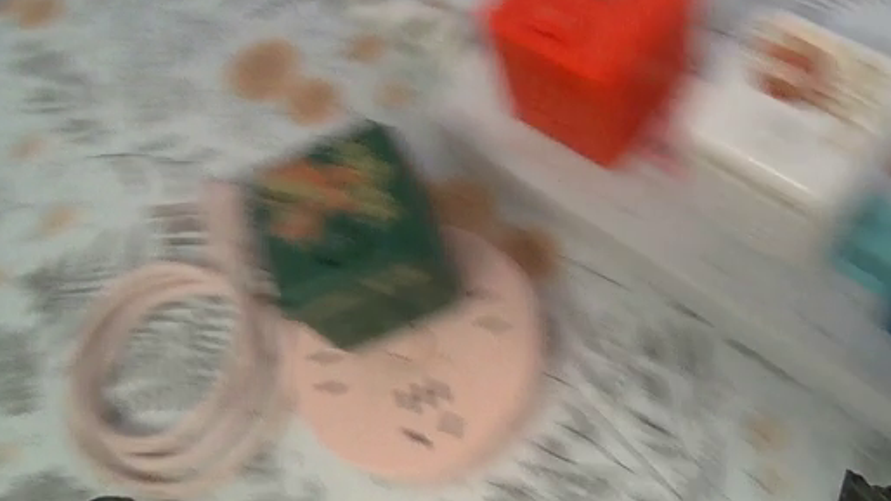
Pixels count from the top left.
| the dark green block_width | 6 centimeters |
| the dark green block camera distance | 24 centimeters |
